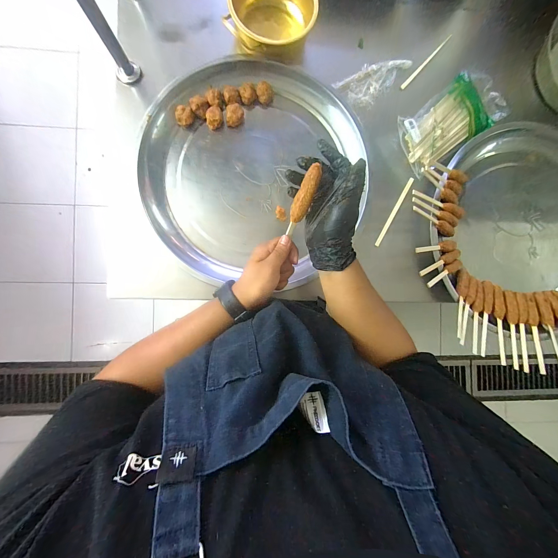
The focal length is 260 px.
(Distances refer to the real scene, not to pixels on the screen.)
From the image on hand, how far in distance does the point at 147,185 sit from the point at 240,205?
7.35 inches

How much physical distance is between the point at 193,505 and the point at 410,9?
1002 mm

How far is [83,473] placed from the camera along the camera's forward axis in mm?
181

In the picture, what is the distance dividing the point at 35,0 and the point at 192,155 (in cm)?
193.3

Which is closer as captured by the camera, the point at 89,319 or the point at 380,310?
the point at 380,310

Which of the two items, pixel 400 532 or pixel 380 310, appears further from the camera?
pixel 380 310

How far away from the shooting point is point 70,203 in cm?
137.5

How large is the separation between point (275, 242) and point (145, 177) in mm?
326

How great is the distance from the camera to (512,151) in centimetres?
58.9

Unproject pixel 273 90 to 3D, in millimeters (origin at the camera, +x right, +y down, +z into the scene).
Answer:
(-12, -416, 567)

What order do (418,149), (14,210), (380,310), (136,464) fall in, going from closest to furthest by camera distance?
(136,464) < (380,310) < (418,149) < (14,210)

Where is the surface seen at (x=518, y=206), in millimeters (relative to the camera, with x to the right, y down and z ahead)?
(558, -169, 598)

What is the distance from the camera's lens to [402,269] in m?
0.586

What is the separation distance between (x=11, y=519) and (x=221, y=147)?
1.955 ft

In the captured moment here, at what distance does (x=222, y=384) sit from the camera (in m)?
0.241

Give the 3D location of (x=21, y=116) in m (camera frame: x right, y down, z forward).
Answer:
(-1.352, -0.855, 1.351)

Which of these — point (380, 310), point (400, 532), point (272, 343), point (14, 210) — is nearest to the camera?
point (400, 532)

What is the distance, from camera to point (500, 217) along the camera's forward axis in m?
0.603

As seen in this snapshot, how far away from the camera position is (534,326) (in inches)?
22.67

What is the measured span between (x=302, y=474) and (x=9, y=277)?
1.875 meters

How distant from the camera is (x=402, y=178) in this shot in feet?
1.976

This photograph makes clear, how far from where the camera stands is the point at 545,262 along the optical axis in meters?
0.622

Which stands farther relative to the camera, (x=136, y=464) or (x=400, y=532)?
(x=136, y=464)
